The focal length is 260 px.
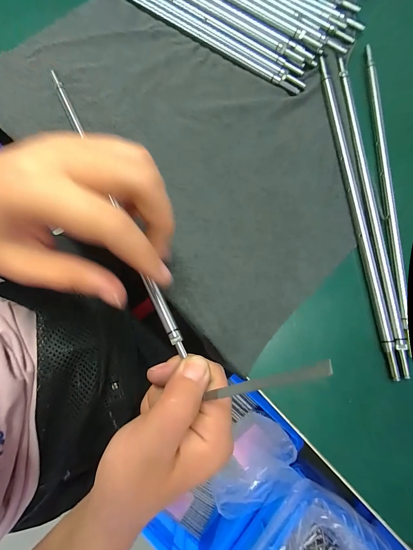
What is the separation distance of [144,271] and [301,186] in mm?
160

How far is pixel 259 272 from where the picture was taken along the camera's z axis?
20.4 centimetres

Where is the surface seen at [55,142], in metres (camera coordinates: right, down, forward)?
(-0.070, -0.061, 0.121)

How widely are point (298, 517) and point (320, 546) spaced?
0.155 metres

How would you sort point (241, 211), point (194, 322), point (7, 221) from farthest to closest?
1. point (241, 211)
2. point (194, 322)
3. point (7, 221)

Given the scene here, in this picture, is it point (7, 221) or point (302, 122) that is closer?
point (7, 221)

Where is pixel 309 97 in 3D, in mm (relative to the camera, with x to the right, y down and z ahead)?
(94, -162, 239)

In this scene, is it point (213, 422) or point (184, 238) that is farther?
point (184, 238)

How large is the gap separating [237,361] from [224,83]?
0.802 feet

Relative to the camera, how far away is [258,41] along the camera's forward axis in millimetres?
244

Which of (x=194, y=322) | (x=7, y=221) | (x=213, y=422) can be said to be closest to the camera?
(x=7, y=221)

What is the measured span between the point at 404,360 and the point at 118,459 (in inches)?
7.67

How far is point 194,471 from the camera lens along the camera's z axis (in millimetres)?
134

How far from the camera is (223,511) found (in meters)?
0.499

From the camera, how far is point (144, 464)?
12.6 centimetres

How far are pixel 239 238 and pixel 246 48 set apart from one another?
185 mm

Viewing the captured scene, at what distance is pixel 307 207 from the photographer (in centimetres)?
21.8

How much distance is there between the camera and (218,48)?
24.7cm

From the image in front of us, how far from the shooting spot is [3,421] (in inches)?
8.41

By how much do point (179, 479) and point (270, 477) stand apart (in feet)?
1.848

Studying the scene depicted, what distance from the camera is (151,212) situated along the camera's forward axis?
132 millimetres

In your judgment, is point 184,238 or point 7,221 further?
point 184,238

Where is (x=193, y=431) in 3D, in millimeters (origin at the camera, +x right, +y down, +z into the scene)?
(-7, 84, 141)
